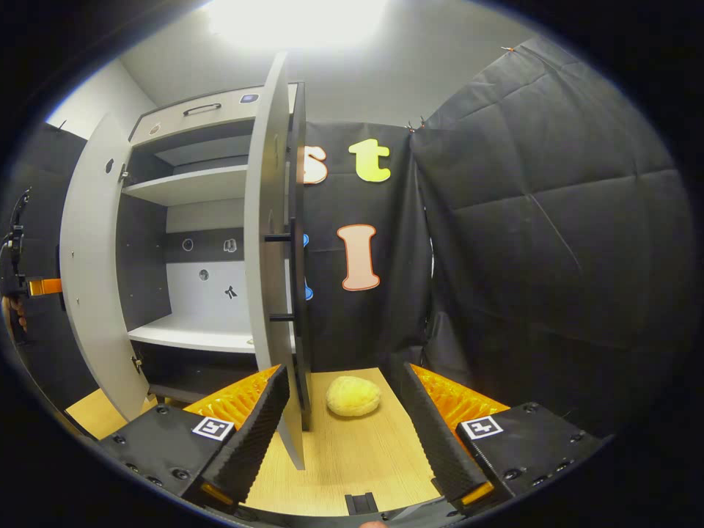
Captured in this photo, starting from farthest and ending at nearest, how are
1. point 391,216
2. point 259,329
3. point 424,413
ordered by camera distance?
point 391,216 > point 259,329 > point 424,413

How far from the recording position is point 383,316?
1015 millimetres

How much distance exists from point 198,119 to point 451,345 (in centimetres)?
123.4

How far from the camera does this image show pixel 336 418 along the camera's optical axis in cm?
53.6

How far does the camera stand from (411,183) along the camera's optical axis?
1.04 metres

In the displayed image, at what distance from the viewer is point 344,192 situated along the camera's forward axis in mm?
984

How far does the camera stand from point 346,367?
96.1 centimetres

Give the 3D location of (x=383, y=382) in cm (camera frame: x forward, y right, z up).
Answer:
(75.0, 11.6, -48.6)

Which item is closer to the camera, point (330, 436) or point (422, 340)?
point (330, 436)

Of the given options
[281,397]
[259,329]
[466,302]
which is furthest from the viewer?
[466,302]

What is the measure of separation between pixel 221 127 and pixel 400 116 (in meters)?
1.02

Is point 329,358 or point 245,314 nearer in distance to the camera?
point 245,314

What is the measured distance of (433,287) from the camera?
1.00 metres

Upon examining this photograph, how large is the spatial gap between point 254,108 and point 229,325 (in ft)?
2.36

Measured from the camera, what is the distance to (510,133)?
495 mm

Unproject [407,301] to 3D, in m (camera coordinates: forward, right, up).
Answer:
(1.012, 0.246, -0.185)

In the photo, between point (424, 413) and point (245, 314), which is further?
point (245, 314)

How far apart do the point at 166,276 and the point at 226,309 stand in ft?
0.89

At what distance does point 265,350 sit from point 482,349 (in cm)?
75.8

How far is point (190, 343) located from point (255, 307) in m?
0.40

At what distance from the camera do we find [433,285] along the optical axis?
100.5cm

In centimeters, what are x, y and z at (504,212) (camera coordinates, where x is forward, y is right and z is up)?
(58.5, 45.7, 17.8)

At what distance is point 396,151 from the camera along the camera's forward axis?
1.05m
